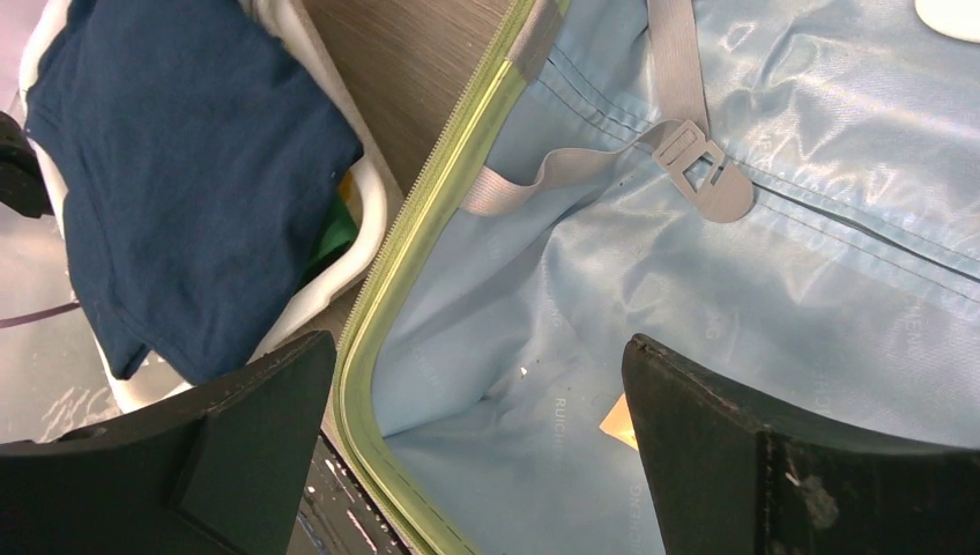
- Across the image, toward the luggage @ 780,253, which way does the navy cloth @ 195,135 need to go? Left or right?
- right
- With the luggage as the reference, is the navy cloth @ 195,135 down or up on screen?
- up
